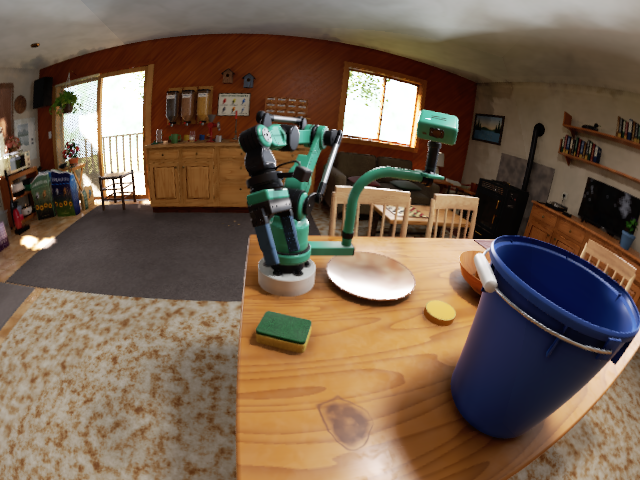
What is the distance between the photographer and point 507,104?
9.761ft

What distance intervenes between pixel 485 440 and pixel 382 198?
106.7 centimetres

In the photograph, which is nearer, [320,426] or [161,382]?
[320,426]

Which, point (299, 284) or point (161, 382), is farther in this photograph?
point (161, 382)

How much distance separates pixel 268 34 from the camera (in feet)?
9.213

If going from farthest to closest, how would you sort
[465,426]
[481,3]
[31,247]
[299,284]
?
[31,247] > [481,3] > [299,284] > [465,426]

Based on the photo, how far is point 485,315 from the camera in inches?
12.47

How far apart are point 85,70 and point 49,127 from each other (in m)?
1.134

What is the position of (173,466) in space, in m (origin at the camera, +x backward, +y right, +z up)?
(-0.676, -0.570, -0.882)

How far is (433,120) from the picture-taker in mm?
513

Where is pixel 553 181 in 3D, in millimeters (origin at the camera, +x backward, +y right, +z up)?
(-2402, 2884, 723)

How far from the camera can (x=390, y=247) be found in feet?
3.068

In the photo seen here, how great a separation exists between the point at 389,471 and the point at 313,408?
0.152 m

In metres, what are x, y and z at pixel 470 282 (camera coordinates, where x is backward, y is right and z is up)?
(-0.672, 0.423, -0.119)

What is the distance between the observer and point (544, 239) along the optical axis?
2.222 m

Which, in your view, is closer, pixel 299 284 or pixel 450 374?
pixel 450 374

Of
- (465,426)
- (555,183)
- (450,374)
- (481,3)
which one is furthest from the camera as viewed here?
(555,183)

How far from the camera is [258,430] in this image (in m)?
0.312

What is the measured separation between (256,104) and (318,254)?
3.237 m

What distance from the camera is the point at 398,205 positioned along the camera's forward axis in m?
1.245

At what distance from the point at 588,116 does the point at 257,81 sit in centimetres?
414.9

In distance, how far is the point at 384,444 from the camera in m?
0.304

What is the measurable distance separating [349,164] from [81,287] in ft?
10.846
